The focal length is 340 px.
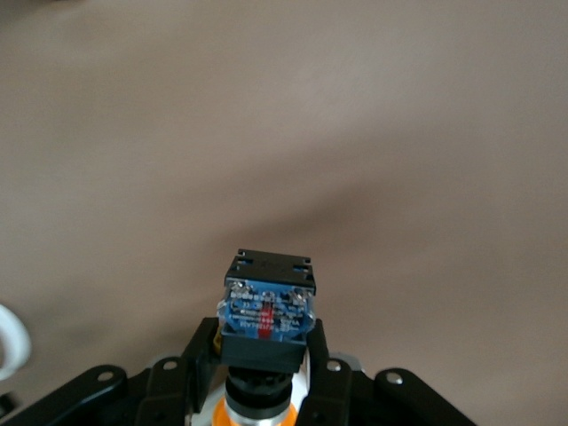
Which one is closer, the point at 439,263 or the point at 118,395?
the point at 118,395

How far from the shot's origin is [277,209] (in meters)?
0.487

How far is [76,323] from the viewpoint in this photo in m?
0.583

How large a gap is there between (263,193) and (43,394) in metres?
0.578

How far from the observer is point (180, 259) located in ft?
1.729

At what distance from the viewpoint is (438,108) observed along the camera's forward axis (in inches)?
16.79

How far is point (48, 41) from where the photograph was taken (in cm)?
45.8

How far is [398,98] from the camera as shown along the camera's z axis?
42.9 cm

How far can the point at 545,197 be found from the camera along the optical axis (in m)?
0.441

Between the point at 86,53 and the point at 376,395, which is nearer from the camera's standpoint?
the point at 376,395

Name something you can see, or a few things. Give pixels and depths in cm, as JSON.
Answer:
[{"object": "button", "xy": [257, 393], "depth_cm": 13.2}]

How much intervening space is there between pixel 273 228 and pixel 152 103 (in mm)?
240

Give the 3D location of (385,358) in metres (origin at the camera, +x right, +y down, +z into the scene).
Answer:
(0.156, 0.227, 0.535)

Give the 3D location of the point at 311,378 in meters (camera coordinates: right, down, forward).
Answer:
(0.008, 0.053, 0.111)

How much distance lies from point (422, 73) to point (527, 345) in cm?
42.1

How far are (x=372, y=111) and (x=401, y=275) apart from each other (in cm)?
23.3

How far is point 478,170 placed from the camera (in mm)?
441

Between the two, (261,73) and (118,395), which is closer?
(118,395)
